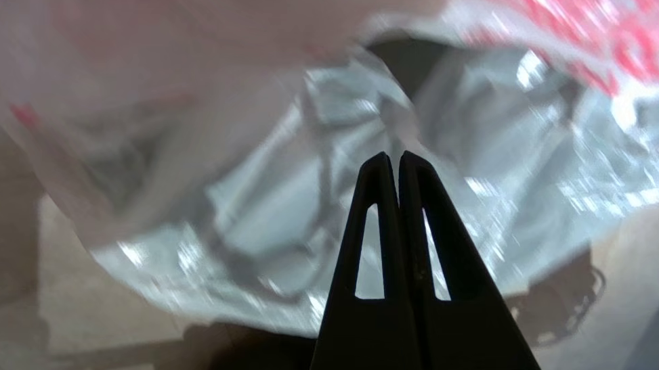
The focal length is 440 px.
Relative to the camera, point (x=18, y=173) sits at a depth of 0.457 m.
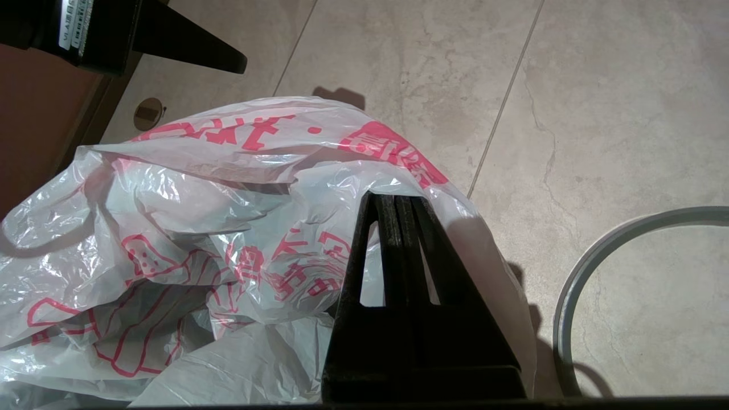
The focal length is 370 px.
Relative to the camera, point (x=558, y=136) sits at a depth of 0.385 m.
